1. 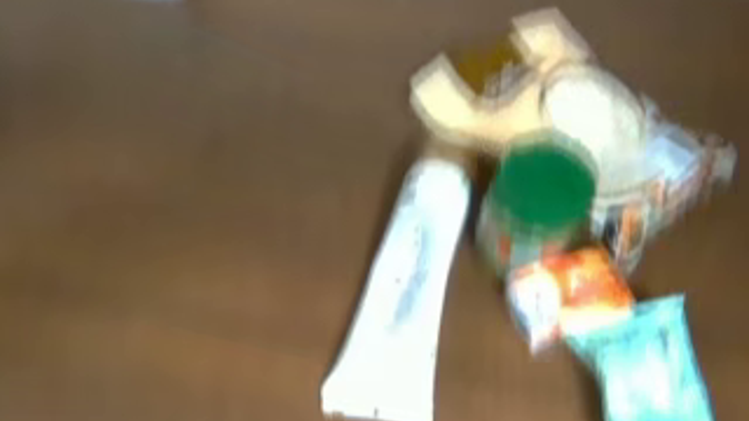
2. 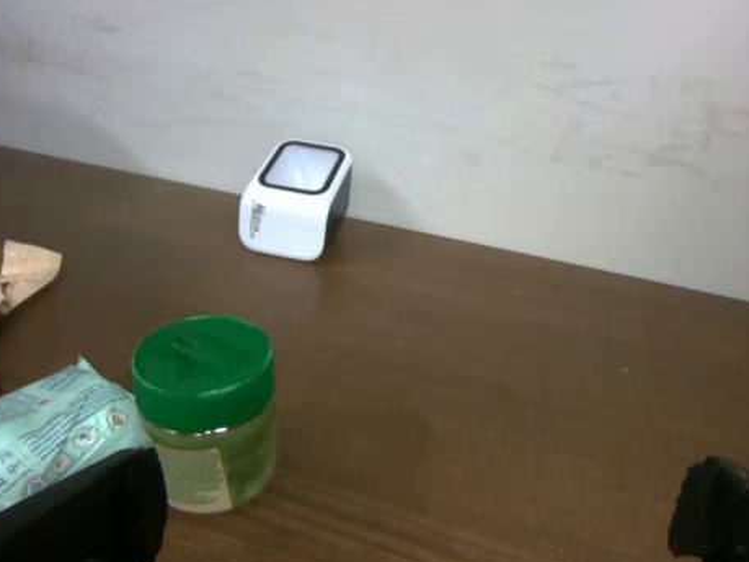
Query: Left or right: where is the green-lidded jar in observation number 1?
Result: Right
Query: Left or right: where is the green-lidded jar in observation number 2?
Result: Left
